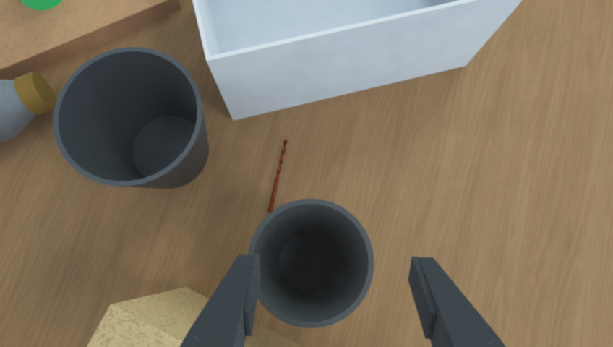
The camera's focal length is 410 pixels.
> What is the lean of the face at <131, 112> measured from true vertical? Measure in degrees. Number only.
9
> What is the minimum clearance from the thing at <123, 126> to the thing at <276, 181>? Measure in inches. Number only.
2.2
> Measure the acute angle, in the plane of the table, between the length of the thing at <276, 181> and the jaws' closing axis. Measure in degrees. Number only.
79
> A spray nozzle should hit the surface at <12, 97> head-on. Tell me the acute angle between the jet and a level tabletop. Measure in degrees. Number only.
60
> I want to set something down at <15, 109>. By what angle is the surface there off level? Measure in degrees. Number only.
56
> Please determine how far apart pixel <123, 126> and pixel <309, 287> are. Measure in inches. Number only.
7.3
